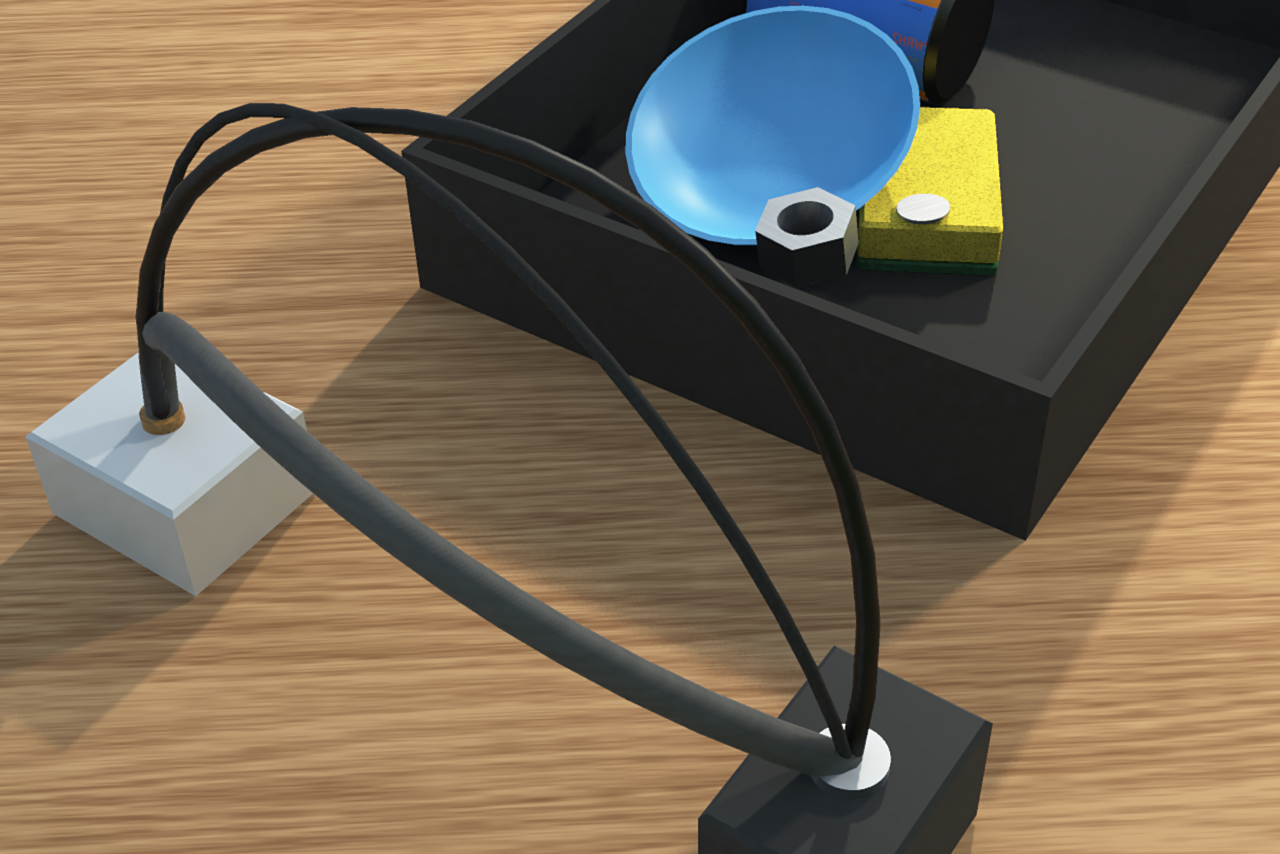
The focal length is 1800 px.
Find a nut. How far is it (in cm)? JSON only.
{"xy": [807, 237], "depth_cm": 75.6}
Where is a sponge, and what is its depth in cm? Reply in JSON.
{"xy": [953, 175], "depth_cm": 82.6}
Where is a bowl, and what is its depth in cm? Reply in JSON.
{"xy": [771, 118], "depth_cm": 86.1}
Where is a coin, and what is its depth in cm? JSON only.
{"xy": [923, 209], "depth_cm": 80.1}
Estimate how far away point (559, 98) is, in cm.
85.3
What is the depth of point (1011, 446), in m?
0.67
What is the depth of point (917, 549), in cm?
69.7
